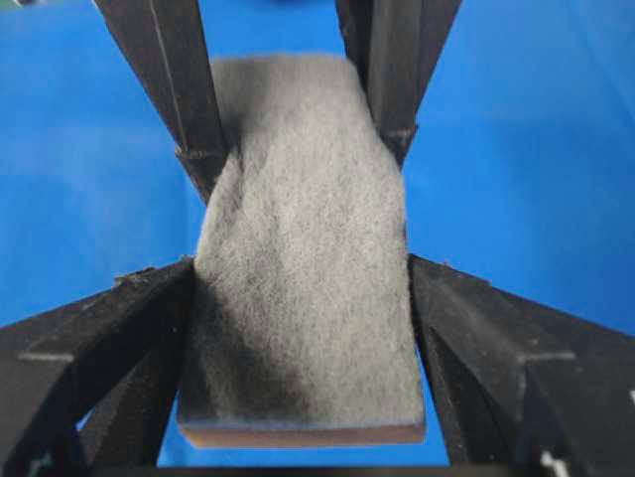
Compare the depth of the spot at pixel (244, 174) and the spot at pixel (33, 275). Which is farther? My answer is the spot at pixel (33, 275).
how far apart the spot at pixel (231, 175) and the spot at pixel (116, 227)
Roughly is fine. Around 27 cm, point to point.
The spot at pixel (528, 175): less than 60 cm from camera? yep
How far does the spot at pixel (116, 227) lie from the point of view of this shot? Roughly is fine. Somewhere near 41 cm.
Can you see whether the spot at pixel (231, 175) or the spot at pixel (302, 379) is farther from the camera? The spot at pixel (231, 175) is further.
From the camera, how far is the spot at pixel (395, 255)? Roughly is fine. I'd estimate 15 cm.
